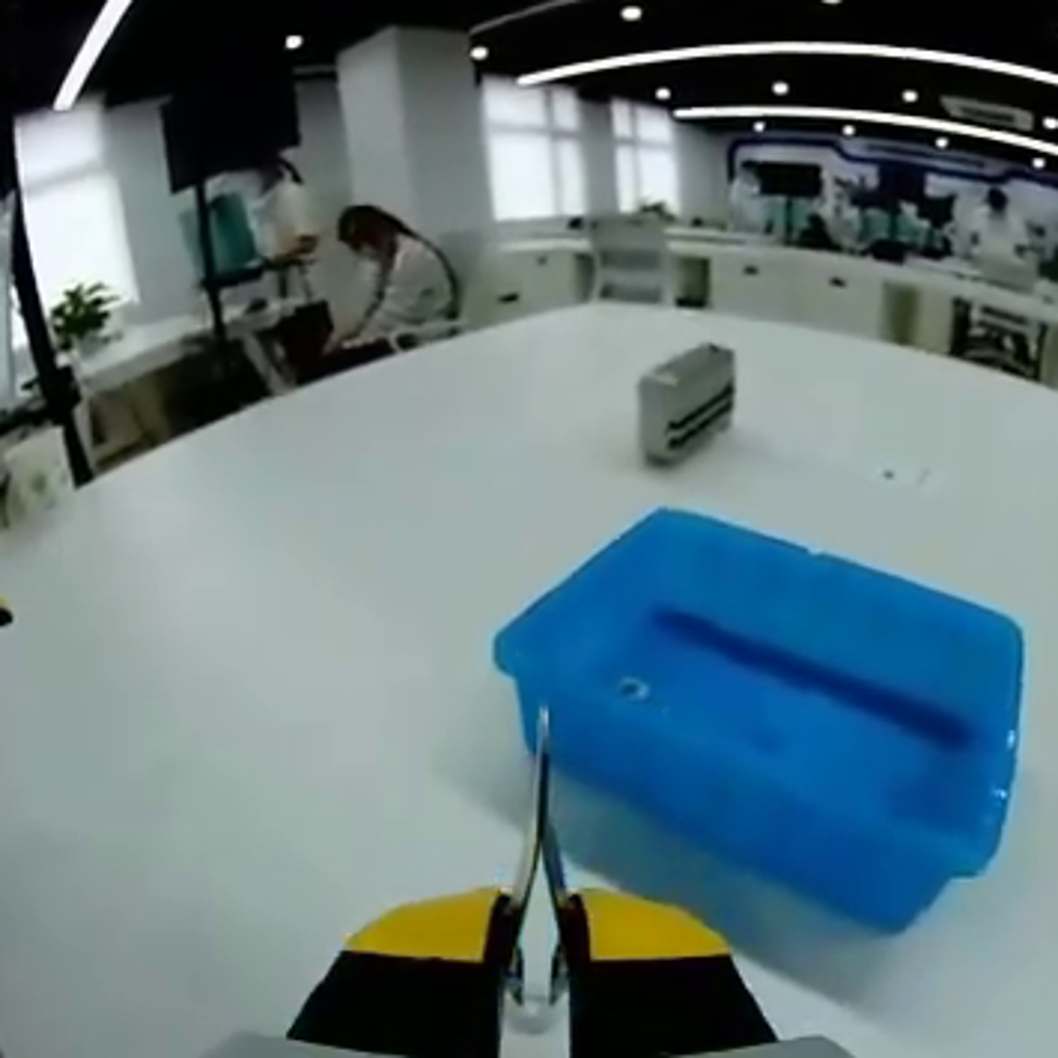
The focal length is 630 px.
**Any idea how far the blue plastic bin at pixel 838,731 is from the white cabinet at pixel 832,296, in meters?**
2.565 m

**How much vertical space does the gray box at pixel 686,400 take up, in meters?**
0.068 m

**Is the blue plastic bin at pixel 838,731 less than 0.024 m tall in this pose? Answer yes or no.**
no

